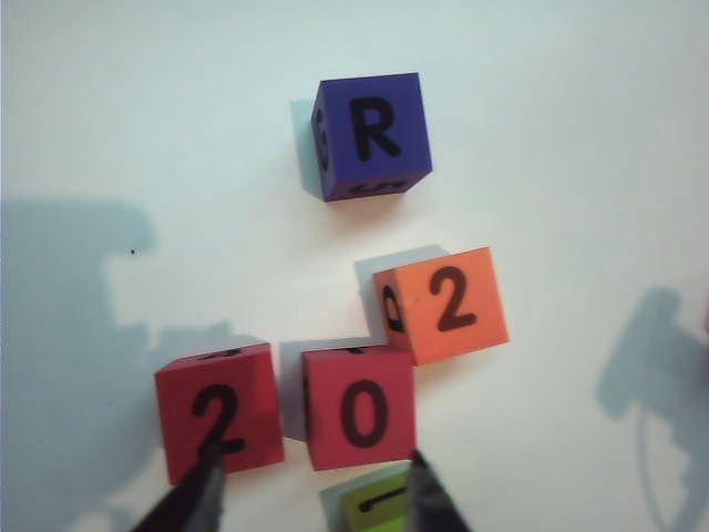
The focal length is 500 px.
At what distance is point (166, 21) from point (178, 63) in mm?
24

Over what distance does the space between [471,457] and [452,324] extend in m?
0.101

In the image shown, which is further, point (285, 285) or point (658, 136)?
point (658, 136)

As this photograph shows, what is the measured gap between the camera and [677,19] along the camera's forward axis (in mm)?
346

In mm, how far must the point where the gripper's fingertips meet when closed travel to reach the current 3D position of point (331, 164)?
177

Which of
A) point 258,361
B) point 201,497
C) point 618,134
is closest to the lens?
point 201,497

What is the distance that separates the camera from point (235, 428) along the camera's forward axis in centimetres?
22.7

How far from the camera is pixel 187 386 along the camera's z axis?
0.224 metres

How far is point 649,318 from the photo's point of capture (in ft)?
1.082

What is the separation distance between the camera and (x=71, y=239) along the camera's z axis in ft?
0.868

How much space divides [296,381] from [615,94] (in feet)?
0.903

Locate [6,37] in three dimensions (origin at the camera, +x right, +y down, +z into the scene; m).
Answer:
(-0.189, -0.121, 0.263)

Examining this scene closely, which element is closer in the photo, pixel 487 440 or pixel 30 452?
pixel 30 452

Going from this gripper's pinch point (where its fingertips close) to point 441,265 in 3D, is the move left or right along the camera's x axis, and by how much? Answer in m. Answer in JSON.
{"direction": "right", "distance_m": 0.048}

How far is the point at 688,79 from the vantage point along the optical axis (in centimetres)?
34.5

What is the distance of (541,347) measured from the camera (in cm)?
31.4

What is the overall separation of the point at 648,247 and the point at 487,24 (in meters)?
0.178

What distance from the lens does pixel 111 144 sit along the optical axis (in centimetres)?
27.1

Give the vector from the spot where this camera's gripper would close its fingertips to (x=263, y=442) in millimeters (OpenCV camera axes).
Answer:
(-37, 42, 134)

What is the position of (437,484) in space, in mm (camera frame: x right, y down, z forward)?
(12, 37, 87)

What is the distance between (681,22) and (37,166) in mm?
415

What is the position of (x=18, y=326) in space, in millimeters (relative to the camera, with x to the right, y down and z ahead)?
(-176, 30, 257)

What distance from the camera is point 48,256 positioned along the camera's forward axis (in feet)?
0.859

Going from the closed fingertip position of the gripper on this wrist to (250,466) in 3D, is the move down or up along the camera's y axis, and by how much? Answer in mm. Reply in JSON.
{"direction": "down", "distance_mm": 52}

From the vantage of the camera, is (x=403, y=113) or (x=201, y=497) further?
(x=403, y=113)

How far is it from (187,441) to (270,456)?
0.037 meters

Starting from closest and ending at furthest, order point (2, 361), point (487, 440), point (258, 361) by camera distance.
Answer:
point (258, 361) → point (2, 361) → point (487, 440)
